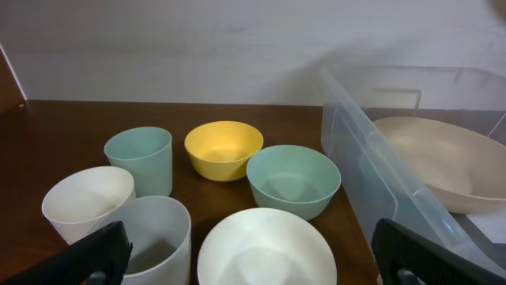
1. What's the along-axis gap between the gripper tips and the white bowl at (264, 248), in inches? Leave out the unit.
5.0
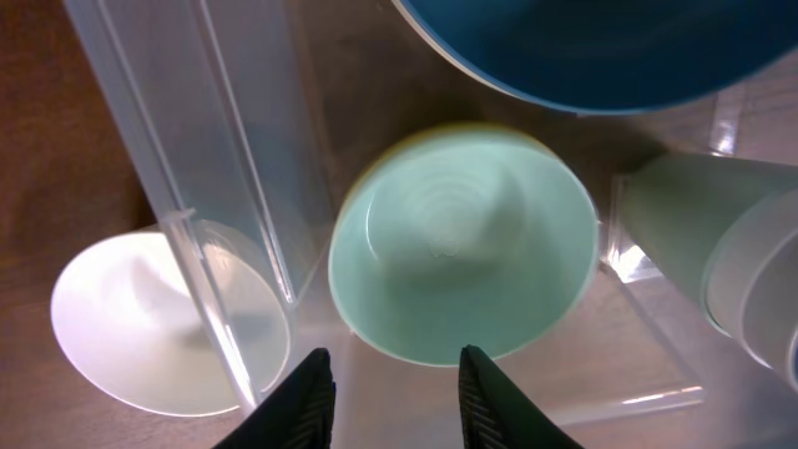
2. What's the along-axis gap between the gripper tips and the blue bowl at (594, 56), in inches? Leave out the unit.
4.8
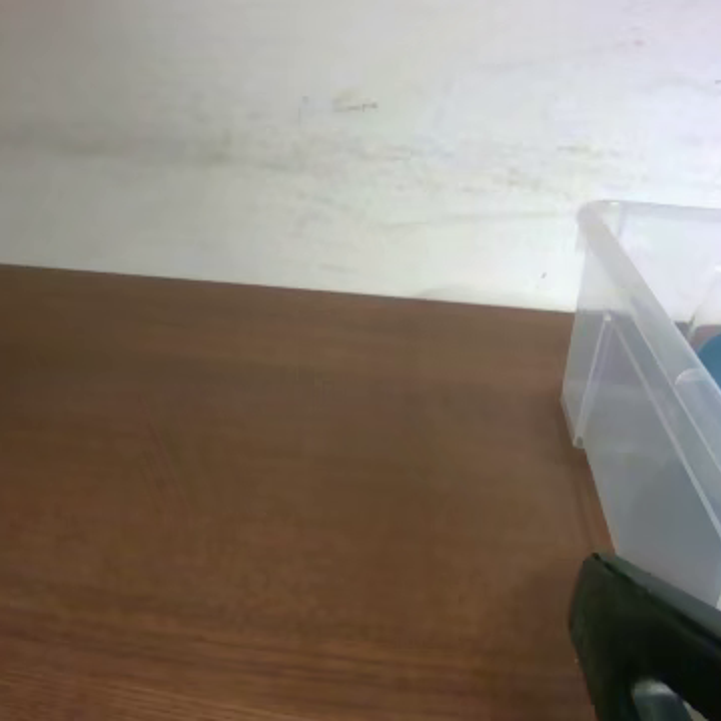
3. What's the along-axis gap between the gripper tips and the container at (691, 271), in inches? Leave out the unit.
13.3
